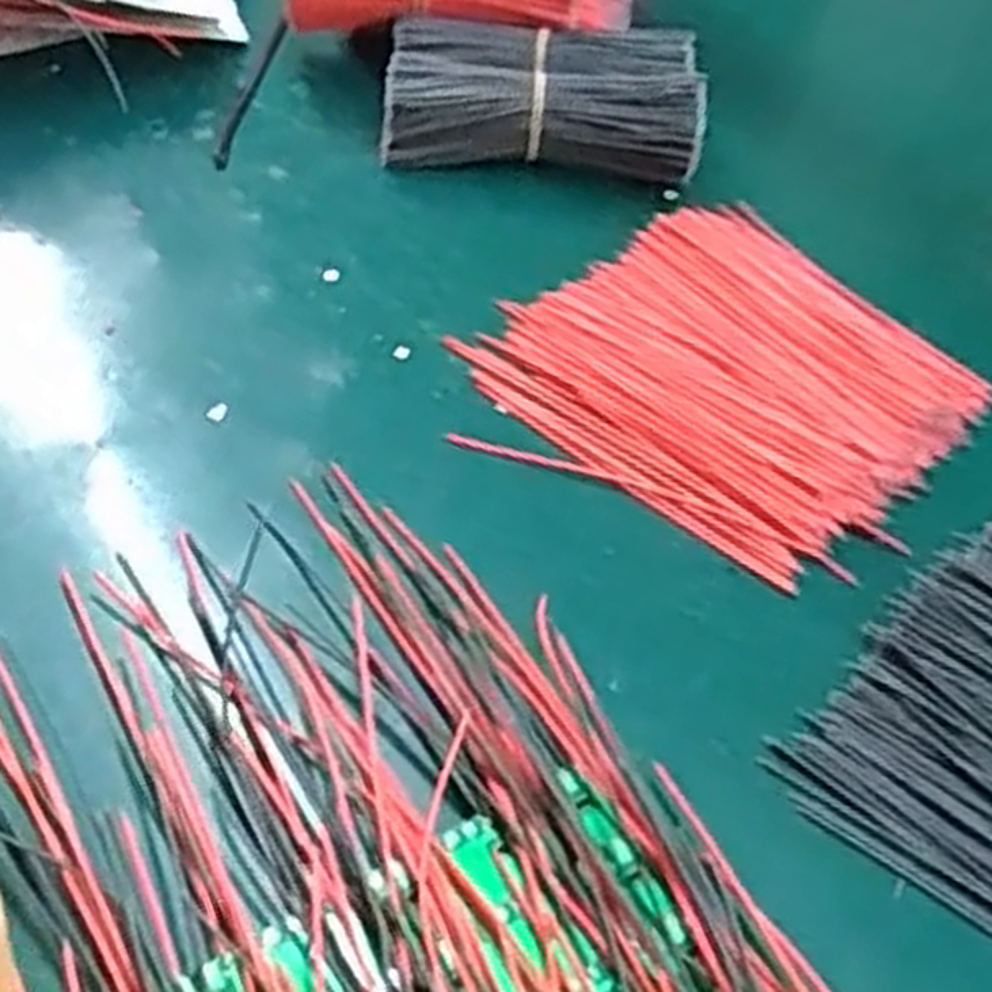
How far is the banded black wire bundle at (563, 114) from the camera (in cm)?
50.9
